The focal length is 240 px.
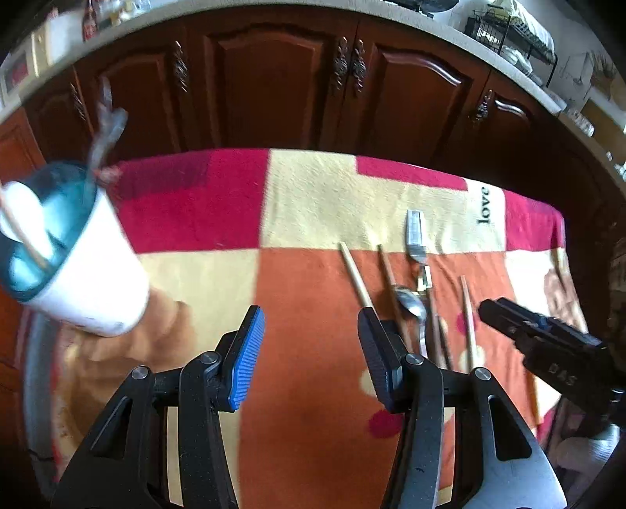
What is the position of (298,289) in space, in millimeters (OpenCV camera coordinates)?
(-10, 31, 220)

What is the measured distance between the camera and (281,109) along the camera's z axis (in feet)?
1.80

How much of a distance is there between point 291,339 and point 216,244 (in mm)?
120

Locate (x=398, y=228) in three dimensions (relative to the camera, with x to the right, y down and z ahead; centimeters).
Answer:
(10.1, -3.1, 26.1)

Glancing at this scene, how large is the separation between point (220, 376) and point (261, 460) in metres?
0.13

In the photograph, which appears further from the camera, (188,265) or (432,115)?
(432,115)

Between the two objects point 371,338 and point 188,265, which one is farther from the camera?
point 188,265

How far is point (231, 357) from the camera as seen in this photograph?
3.12 inches

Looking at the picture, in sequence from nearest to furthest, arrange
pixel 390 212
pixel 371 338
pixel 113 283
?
pixel 371 338 → pixel 113 283 → pixel 390 212

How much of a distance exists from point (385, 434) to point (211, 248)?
0.24 m

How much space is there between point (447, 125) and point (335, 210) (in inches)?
23.85

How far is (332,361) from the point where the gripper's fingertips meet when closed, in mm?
80

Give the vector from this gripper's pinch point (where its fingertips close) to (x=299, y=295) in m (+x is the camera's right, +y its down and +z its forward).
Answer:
(-0.009, 0.001, 0.087)

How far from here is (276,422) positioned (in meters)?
0.15

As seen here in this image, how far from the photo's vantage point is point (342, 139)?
24.98 inches

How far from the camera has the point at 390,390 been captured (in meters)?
0.07

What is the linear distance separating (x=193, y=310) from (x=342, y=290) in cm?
13.9

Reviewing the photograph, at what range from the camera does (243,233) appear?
0.777 ft

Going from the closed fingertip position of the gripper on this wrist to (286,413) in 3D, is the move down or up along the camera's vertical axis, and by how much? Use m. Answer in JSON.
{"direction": "down", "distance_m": 0.089}

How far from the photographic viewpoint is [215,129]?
1.897 feet

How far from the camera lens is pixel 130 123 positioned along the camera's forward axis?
1.636 ft

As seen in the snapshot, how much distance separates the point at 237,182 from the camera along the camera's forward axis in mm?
237

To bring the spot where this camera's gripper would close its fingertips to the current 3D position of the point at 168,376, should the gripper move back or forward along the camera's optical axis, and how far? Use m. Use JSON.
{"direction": "back", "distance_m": 0.061}

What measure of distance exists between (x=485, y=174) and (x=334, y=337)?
89.2 centimetres

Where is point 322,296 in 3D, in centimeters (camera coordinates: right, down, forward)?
(1.1, 3.8, 21.8)

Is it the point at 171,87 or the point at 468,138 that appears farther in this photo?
the point at 468,138

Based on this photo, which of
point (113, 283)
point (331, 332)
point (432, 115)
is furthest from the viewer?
point (432, 115)
